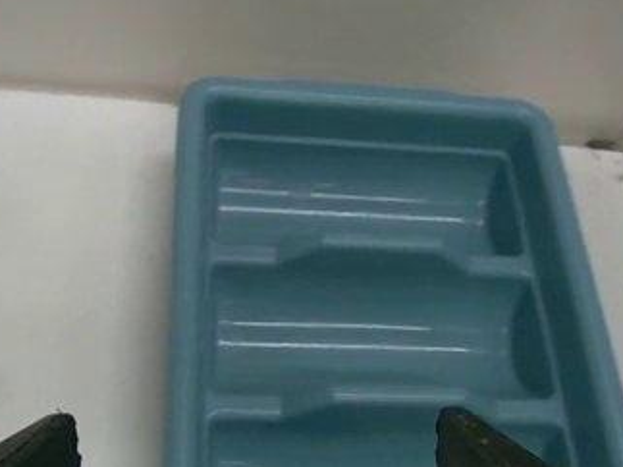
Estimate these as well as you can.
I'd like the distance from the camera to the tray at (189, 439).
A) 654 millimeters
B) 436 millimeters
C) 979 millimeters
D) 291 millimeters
B
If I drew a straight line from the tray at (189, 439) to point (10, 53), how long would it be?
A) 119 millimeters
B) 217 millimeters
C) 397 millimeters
C
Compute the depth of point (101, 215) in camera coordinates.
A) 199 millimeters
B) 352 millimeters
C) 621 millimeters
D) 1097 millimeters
C
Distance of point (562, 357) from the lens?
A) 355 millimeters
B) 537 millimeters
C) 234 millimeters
B
